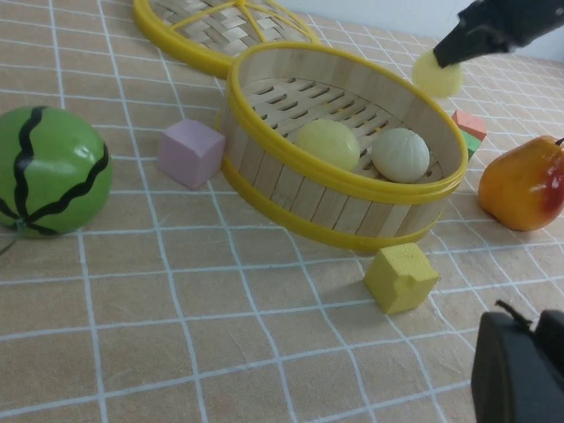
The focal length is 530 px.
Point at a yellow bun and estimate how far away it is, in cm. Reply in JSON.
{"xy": [437, 80], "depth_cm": 55.3}
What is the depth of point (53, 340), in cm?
27.6
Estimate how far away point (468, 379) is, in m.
0.35
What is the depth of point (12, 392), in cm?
25.1
